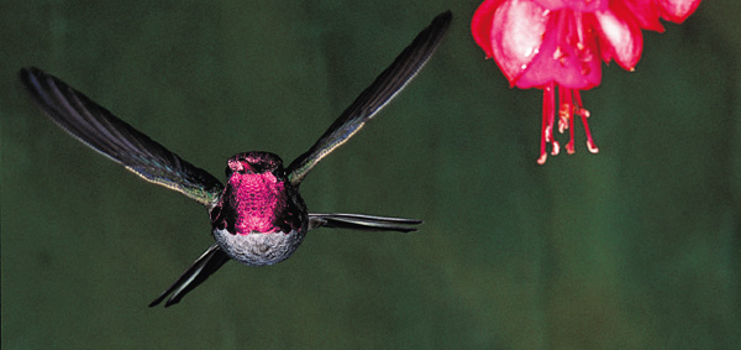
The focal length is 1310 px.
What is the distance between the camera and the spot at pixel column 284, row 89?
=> 448 millimetres
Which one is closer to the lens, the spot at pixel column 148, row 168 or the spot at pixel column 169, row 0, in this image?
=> the spot at pixel column 148, row 168
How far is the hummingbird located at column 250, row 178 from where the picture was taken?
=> 304 millimetres
